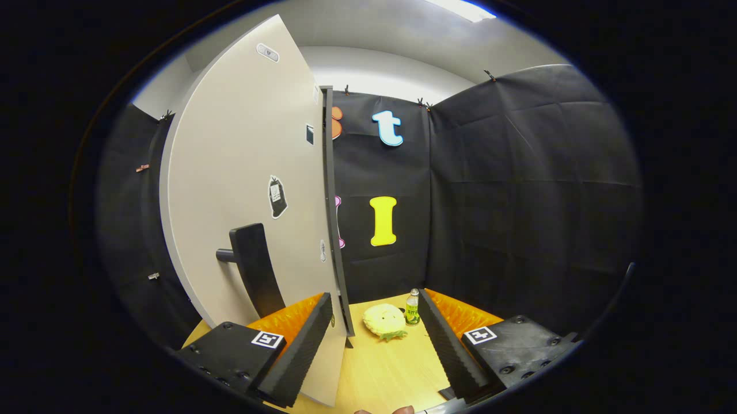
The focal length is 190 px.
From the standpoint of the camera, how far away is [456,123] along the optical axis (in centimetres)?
52.5

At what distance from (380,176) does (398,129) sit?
0.216 m

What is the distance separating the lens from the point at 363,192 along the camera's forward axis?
0.575 m

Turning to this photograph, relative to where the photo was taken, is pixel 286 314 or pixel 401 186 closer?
pixel 286 314

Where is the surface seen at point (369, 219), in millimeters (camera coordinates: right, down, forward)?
(-14, 17, 592)

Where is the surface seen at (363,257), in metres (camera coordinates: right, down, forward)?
(-0.035, 0.160, 0.599)

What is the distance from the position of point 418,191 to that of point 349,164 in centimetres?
26.7

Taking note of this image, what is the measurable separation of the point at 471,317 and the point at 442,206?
0.606m

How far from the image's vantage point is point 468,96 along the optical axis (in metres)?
0.430

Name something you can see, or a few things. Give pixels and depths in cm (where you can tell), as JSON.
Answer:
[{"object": "dark handle", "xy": [253, 276]}, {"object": "round yellow plush toy", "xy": [384, 321], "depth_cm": 31.8}, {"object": "small green bottle", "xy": [411, 307], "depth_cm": 34.8}, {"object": "shoe cabinet door", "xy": [247, 189]}]

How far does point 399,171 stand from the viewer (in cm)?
61.5

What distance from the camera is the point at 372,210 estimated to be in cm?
59.3

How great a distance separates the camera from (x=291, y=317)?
0.297ft

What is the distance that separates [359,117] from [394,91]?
0.831 feet

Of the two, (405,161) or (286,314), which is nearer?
(286,314)

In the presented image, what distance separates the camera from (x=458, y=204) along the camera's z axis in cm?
58.0

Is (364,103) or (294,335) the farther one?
(364,103)

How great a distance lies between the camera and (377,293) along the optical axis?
63.8cm
